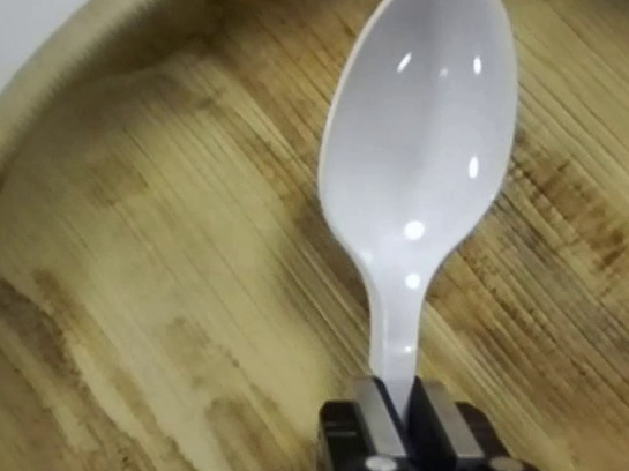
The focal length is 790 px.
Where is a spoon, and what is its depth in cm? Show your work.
Pixel: (420, 122)
Edges: (320, 155), (486, 211)
Size in pixels = √((486 - 320)² + (211 - 155)²) = 175 px
Physical size ≈ 3.6 cm
Depth = focal length × physical size / size in pixels = 790 × 3.6 / 175 = 16.3 cm
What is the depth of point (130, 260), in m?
0.182
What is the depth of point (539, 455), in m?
0.189
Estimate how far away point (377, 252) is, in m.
0.163
